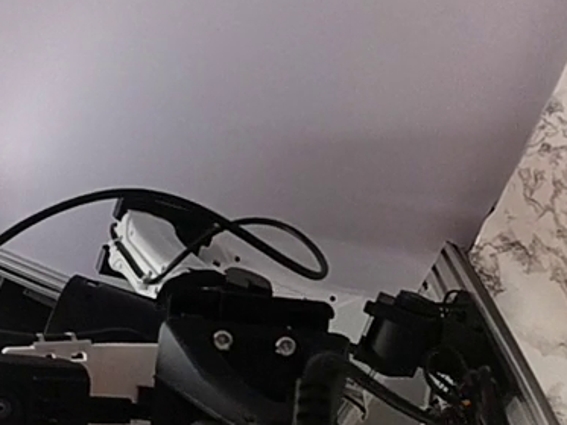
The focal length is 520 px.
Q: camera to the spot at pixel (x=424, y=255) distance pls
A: 75.6cm from the camera.
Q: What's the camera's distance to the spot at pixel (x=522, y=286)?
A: The depth is 53.3cm.
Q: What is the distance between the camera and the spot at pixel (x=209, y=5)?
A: The spot at pixel (x=209, y=5) sits about 63.5cm away.
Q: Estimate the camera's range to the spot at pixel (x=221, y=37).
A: 65.0cm from the camera.
